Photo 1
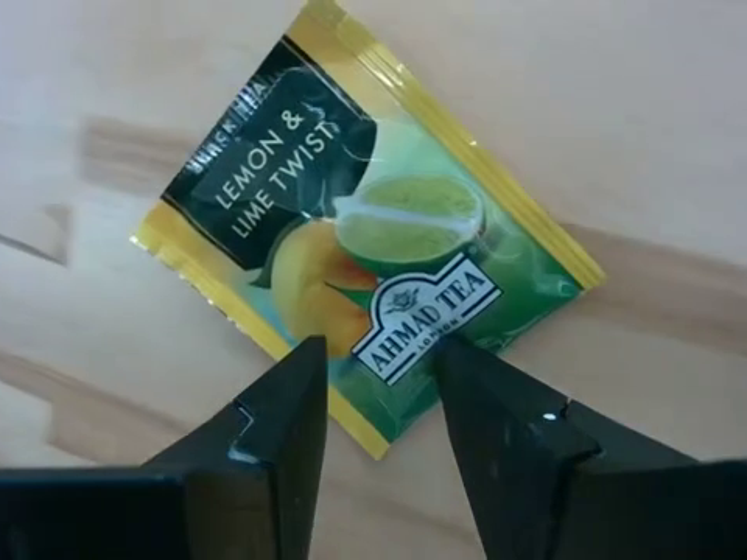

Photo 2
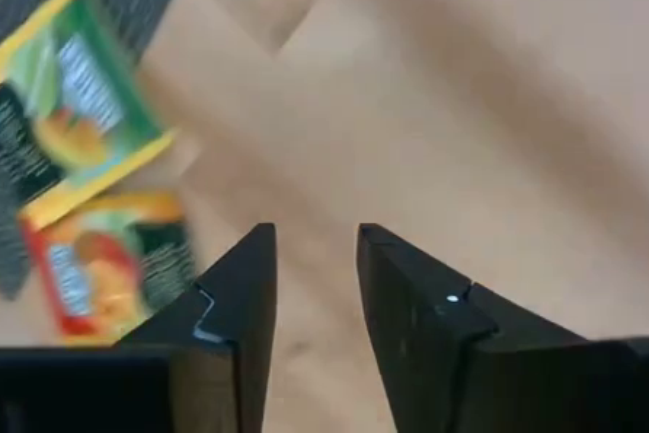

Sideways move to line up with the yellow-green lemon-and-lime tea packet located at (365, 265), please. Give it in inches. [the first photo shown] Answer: To line the gripper up with the yellow-green lemon-and-lime tea packet located at (365, 265), it needs to move 0.3in to the left.
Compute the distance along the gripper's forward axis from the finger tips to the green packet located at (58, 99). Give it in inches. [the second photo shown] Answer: Along the tool axis, the green packet located at (58, 99) sits beyond the tool tip by 2.9in.
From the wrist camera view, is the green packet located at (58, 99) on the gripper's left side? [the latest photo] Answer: Yes.
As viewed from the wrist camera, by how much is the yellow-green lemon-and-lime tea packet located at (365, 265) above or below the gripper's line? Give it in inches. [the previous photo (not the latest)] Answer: In the wrist camera image, the vertical offset of the yellow-green lemon-and-lime tea packet located at (365, 265) from the gripper's pointing line is 0.9in up.
